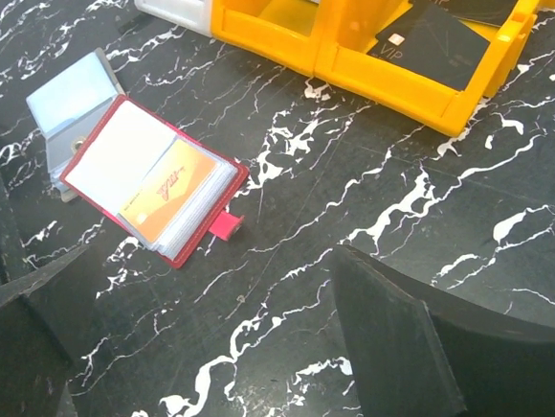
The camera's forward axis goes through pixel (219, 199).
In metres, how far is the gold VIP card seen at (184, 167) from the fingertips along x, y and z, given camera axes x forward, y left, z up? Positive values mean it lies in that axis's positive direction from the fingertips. (0.211, 0.029, 0.047)
